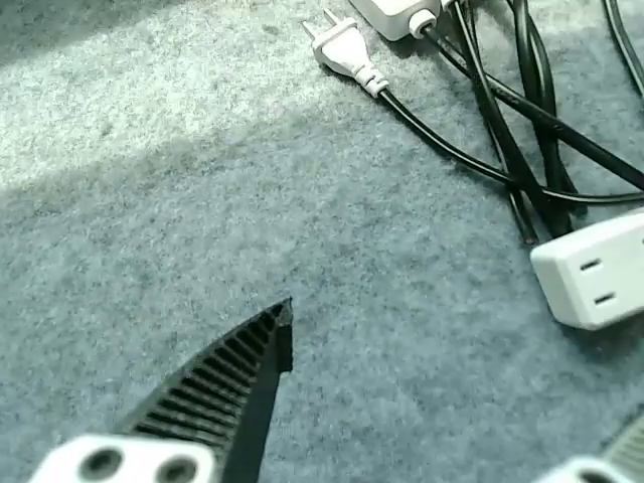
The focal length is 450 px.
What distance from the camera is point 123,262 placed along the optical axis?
0.201m

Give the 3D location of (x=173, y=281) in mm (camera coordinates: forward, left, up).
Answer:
(192, 63, -16)

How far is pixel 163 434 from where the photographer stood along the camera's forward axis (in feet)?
0.265

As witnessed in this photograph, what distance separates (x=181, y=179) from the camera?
20.8 cm

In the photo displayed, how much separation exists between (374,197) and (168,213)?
92mm

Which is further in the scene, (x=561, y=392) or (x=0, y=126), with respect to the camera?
(x=0, y=126)

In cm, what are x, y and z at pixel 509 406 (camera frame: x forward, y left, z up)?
(15.3, -6.3, -5.5)

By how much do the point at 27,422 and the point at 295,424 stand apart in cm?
11.4

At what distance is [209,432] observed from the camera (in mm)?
83

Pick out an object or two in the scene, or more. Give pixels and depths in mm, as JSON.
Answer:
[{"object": "loose plug", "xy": [342, 52], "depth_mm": 200}, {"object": "carpet", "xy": [152, 181], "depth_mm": 212}]

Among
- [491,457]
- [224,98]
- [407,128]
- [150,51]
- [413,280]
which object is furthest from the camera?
[150,51]

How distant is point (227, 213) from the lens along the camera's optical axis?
19.7cm

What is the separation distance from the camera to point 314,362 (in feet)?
0.559

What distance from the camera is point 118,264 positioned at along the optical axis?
20.1cm

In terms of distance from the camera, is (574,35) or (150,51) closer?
(574,35)

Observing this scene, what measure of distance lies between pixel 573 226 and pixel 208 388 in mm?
140

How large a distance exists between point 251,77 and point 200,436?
17.9cm

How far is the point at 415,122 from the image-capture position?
188mm
